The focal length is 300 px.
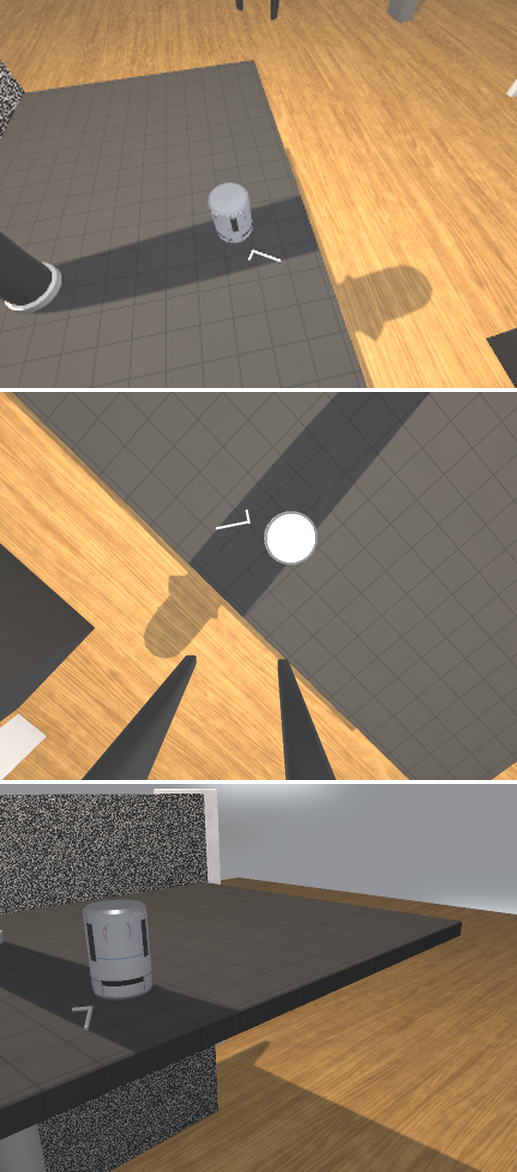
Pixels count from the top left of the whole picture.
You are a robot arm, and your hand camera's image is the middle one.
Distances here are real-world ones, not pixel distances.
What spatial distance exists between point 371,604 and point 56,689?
154.4 cm

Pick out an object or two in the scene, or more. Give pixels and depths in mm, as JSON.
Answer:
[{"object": "can", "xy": [290, 537], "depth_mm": 418}, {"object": "hex key", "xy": [236, 524], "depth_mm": 519}]

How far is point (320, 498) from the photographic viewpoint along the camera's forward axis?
0.51m

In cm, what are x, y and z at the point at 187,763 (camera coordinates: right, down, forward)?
(-35.8, 88.8, 152.0)

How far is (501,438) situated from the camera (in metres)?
0.49

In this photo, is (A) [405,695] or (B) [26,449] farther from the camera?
(B) [26,449]

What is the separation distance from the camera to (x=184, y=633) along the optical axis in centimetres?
138.6

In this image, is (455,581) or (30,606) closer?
(455,581)

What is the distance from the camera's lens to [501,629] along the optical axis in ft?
1.82

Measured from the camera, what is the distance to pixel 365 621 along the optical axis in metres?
0.56

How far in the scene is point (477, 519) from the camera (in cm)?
51.7

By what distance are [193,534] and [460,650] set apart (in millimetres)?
530

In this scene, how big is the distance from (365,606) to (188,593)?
94.6 cm

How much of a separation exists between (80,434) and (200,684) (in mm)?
1180

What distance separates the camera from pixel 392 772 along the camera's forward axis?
1.51 m

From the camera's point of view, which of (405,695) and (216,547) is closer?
(216,547)

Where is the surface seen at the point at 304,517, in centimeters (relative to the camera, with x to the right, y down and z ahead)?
(6.2, -9.4, 41.3)

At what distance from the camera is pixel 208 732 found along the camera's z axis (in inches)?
58.44
